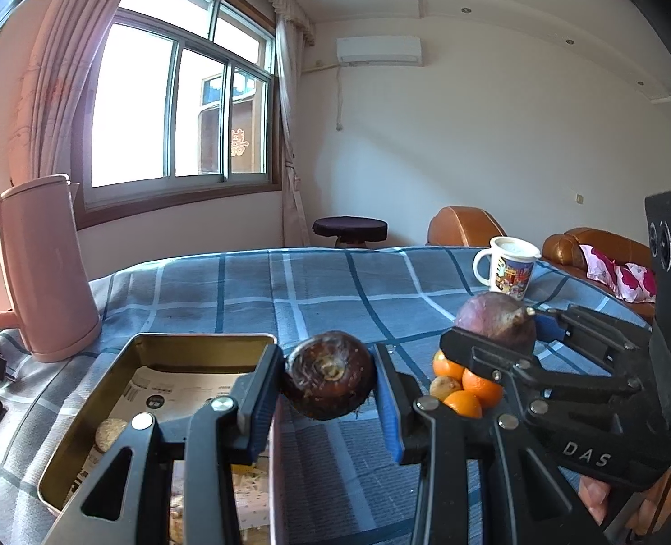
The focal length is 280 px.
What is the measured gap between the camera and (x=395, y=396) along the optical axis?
0.266 ft

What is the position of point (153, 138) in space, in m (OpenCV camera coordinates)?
(-0.933, -0.707, 1.073)

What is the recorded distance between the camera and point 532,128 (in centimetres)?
184.9

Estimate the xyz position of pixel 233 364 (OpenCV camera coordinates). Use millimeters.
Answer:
(-97, 88, 242)

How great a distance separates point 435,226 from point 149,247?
175.8 cm

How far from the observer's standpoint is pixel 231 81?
1472mm

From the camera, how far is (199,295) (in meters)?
0.360

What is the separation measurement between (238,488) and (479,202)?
2.648 m

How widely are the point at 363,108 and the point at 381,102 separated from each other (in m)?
0.179

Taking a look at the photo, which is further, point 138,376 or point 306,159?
point 306,159

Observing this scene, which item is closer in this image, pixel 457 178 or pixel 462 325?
pixel 462 325

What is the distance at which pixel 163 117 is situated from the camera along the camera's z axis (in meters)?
1.092

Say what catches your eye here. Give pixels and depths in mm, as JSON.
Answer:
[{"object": "tin", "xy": [197, 341], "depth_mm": 227}]

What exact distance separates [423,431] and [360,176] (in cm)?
257.9

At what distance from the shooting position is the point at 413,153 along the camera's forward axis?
2.265 m

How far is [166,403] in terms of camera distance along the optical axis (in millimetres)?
191

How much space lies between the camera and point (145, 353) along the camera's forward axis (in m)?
0.220

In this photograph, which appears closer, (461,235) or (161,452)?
(161,452)
